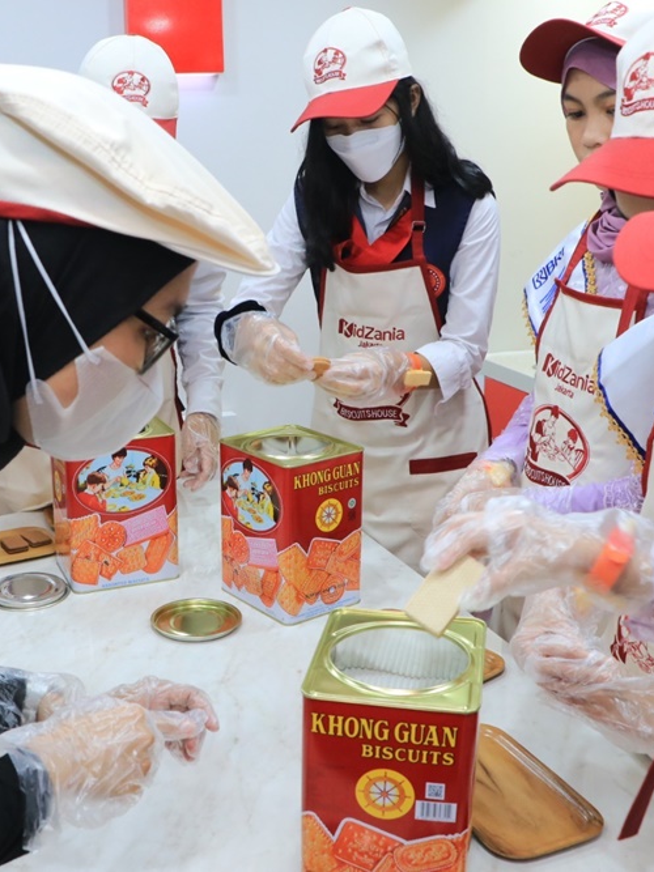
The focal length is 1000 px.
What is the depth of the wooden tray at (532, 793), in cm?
104.0
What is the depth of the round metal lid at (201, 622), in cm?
148.9
